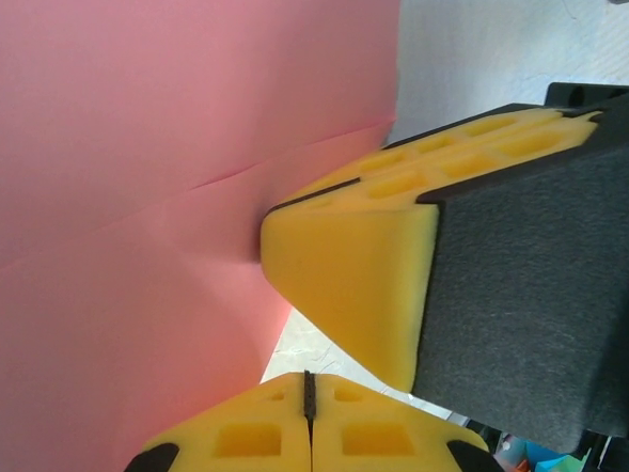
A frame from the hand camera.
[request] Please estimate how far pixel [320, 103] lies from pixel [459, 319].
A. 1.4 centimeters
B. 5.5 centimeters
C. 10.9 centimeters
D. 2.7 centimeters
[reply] B.
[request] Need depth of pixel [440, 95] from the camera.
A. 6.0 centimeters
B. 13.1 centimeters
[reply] B.
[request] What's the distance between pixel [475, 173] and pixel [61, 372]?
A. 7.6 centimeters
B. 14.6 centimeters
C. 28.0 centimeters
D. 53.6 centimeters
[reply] A.
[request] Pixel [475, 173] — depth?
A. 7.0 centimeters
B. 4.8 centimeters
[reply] A.
